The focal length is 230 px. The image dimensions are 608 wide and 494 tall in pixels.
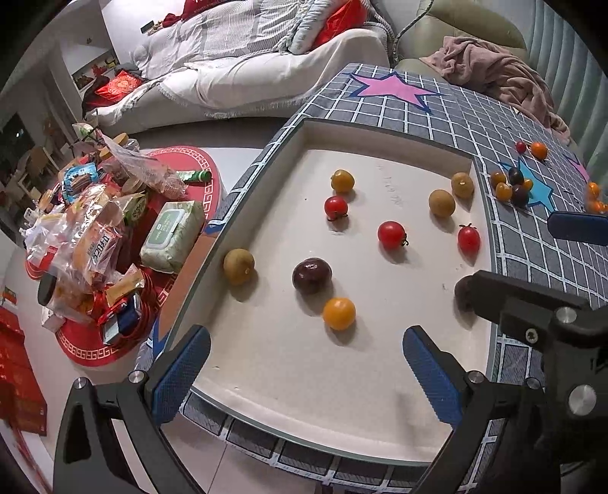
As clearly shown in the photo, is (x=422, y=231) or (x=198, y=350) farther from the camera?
(x=422, y=231)

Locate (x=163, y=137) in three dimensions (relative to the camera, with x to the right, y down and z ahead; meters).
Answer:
(-1.146, -0.984, 1.436)

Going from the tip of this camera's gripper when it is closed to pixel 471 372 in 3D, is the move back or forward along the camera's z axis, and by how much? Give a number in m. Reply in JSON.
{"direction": "back", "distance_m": 0.068}

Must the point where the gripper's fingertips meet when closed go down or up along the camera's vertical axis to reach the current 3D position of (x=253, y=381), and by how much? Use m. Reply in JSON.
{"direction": "down", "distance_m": 0.050}

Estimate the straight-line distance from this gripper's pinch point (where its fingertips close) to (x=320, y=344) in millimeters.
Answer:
34

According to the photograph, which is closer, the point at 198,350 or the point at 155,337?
the point at 198,350

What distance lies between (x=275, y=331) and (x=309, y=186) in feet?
0.467

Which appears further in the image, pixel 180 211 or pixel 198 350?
pixel 180 211

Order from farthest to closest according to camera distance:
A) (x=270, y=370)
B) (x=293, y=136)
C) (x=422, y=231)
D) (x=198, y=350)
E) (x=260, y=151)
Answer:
(x=260, y=151), (x=293, y=136), (x=422, y=231), (x=270, y=370), (x=198, y=350)

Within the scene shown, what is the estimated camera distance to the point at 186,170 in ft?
1.916

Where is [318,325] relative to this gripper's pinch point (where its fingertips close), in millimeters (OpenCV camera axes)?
(8, 11, 29)

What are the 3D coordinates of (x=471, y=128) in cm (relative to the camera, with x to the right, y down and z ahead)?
(28.4, -22.7, 28.2)

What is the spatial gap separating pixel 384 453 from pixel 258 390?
0.321 ft

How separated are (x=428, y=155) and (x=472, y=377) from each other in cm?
23.7

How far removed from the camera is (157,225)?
0.405 m

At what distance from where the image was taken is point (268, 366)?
14.9cm

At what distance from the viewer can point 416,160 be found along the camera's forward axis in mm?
229

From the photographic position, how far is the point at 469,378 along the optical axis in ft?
0.198

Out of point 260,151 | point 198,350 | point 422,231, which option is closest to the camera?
point 198,350

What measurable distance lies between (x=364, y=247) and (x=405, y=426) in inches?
5.59

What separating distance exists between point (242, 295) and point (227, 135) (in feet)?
4.643

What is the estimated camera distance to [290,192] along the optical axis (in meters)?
0.224

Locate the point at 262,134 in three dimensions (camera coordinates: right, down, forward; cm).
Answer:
(-25.6, -72.5, 119.8)

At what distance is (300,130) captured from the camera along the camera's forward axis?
24.1 cm

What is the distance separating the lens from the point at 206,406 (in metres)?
0.133

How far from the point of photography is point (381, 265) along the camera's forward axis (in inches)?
6.96

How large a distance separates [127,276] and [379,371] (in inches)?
17.58
